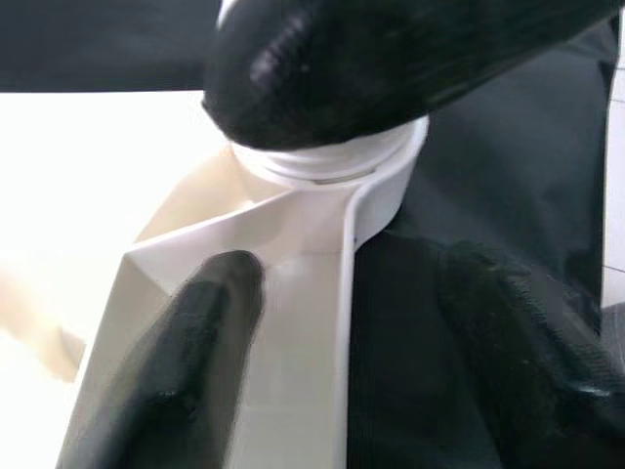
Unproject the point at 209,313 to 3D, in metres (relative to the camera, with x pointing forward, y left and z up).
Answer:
(0.067, 0.018, -0.013)

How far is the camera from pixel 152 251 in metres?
0.12

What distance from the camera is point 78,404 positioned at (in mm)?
89

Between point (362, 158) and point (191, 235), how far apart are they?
2.15 inches

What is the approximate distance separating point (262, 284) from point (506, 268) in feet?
0.19

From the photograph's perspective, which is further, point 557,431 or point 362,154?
point 362,154

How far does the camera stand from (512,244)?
126 millimetres

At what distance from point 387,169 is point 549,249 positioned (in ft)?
0.21

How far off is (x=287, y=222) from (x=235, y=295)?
0.04 meters

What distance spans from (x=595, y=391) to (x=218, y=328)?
56 millimetres

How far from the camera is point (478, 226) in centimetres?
12.9

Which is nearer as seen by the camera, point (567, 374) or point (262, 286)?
point (567, 374)

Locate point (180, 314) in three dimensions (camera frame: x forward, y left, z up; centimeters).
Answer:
(6.8, 2.3, -1.4)

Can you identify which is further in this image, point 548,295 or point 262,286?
point 262,286

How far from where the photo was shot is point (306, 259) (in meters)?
0.13

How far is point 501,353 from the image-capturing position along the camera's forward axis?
6.8cm

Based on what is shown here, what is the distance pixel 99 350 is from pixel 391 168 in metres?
0.09

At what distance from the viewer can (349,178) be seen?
0.10 m

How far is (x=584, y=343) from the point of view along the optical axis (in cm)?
6.0

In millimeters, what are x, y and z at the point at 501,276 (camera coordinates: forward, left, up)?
(74, -35, -8)

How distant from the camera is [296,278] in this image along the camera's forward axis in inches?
5.01
